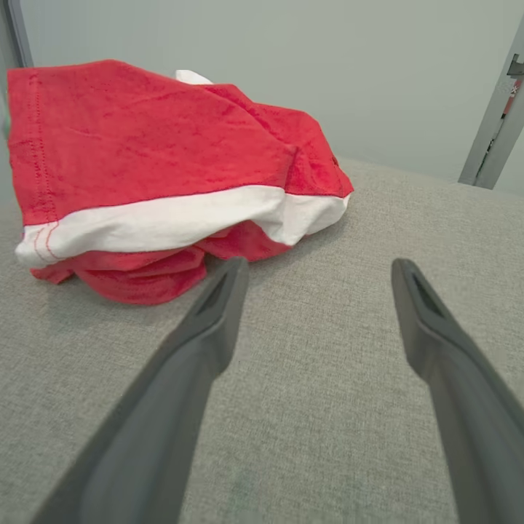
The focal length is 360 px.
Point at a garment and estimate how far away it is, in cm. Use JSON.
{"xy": [156, 160], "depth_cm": 20.6}
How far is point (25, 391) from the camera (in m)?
0.173
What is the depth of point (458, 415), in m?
0.064
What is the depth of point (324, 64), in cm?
65.9
